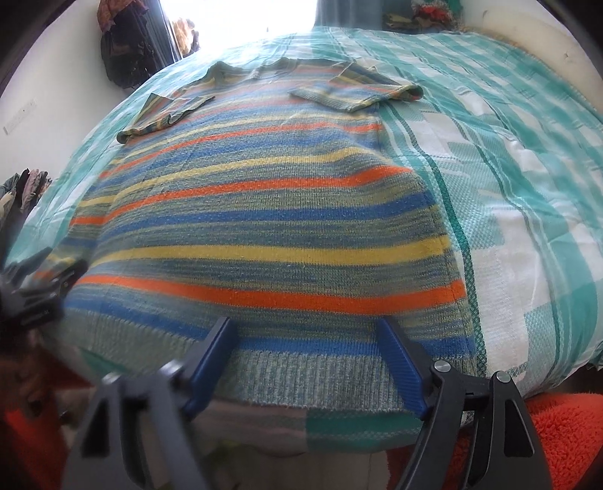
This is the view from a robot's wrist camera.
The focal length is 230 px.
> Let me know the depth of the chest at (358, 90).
Approximately 0.239 meters.
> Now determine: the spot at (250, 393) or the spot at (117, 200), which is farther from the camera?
The spot at (117, 200) is the more distant one.
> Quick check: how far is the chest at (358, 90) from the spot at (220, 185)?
Approximately 0.226 meters.
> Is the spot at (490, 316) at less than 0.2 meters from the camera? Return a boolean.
true
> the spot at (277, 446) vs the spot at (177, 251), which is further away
The more distant is the spot at (177, 251).
